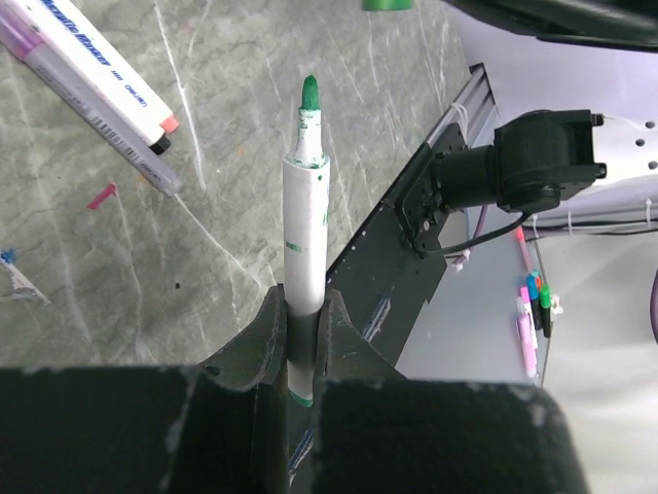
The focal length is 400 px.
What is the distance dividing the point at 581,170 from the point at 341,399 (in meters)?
0.388

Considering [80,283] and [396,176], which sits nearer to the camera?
[80,283]

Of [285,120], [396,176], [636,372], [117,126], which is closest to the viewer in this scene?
[117,126]

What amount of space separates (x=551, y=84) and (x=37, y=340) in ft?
2.279

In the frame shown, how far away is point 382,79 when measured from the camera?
1.287 ft

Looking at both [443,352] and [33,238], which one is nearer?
[33,238]

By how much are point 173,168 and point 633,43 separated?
0.199 meters

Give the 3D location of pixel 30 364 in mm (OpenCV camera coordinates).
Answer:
(-121, 47, 162)

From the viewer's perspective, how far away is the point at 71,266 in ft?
0.576

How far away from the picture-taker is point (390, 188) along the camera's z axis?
15.44 inches

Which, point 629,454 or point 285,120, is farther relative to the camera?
point 629,454

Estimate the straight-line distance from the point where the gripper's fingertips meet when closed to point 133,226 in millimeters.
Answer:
106

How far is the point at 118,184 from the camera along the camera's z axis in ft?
0.635

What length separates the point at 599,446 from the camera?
1168 mm

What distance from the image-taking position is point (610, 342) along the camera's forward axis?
933mm

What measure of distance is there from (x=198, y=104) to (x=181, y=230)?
75 mm

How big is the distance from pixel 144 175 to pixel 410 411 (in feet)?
0.663

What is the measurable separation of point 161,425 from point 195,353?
201 millimetres

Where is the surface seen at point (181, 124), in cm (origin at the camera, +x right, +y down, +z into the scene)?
(-8.1, -6.9, 22.2)

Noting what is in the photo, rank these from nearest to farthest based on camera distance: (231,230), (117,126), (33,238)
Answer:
1. (33,238)
2. (117,126)
3. (231,230)

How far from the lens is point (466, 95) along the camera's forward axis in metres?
0.562

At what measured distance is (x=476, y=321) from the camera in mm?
523

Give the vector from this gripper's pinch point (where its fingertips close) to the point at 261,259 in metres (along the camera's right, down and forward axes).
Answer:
(-0.036, -0.011, 0.109)

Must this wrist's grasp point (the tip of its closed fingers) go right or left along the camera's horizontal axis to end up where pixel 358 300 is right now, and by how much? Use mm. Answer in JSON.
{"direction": "right", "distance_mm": 31}

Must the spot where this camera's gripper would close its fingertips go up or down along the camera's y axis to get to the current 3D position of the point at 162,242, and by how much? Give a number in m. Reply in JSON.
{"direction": "up", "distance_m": 0.021}

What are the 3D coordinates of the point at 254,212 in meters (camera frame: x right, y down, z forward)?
(-0.047, -0.024, 0.257)

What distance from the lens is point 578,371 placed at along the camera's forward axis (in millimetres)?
1020
